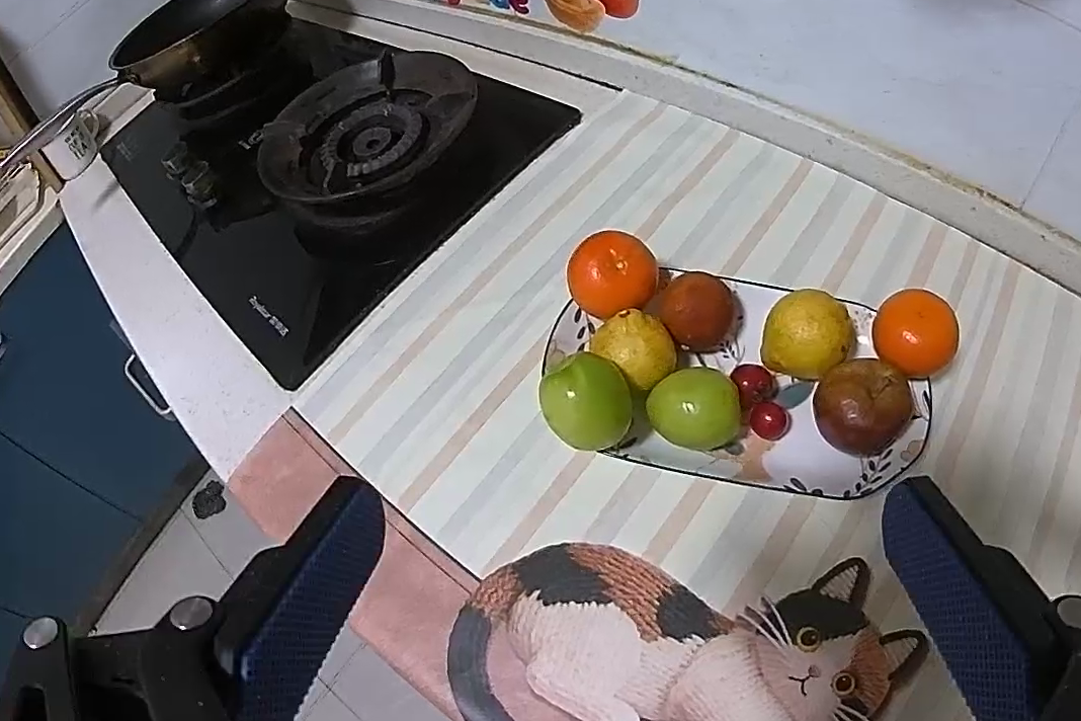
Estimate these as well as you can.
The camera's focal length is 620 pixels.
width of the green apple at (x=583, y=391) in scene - 2 inches
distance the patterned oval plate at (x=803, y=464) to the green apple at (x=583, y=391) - 6 inches
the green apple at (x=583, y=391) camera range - 14 inches
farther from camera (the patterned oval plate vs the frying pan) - the frying pan
